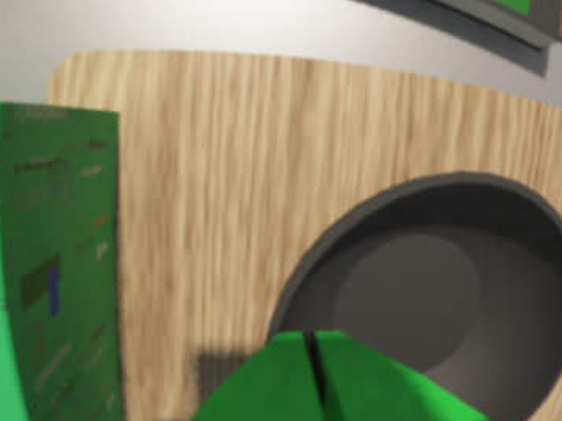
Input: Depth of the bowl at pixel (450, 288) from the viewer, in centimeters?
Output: It's about 15 centimeters away.
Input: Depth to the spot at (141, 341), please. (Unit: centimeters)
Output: It's 15 centimeters away.
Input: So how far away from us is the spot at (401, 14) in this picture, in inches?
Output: Depth: 5 inches.
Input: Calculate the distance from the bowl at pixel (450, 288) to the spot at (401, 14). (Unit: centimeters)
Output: Straight line: 10 centimeters.
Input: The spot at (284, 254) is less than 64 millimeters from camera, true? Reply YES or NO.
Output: NO.
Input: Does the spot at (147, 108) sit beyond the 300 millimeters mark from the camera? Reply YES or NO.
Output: NO.
